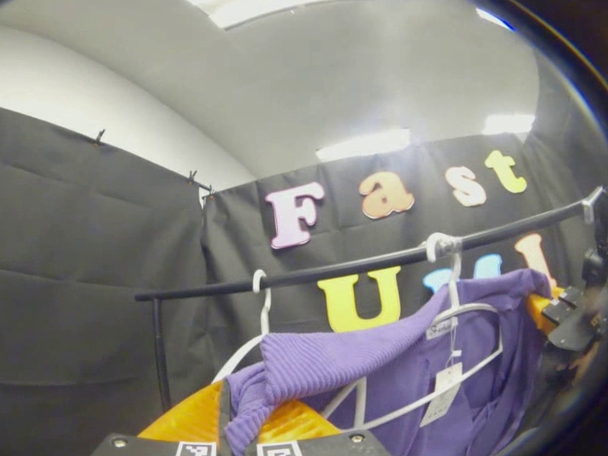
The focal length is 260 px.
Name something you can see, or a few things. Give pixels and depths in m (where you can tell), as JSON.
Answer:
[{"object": "paper tag", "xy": [442, 391]}, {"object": "white hanger", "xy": [454, 295]}, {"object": "black rail", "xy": [359, 266], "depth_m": 0.283}]

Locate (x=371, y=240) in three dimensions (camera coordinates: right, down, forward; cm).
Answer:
(27.2, 5.1, 101.3)

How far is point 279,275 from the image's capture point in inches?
12.06

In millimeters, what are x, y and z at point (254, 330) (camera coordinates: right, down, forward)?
(-170, 443, 898)

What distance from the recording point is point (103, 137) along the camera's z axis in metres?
0.799

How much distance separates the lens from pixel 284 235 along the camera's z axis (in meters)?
1.046

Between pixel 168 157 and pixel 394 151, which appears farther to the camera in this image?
pixel 168 157

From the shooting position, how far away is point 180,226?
40.06 inches

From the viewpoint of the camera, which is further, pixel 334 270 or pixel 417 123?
pixel 417 123

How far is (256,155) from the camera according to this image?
2533mm

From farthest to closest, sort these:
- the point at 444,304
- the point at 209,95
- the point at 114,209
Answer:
the point at 209,95 → the point at 114,209 → the point at 444,304

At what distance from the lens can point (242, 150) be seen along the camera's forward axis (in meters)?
2.410

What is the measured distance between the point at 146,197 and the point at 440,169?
1.278 meters

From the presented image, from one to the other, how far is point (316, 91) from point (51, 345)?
7.647 feet

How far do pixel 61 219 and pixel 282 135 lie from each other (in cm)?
209.8

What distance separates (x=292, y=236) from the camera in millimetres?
1040

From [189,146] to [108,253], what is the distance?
51.77 inches

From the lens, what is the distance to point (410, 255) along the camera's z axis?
0.885ft
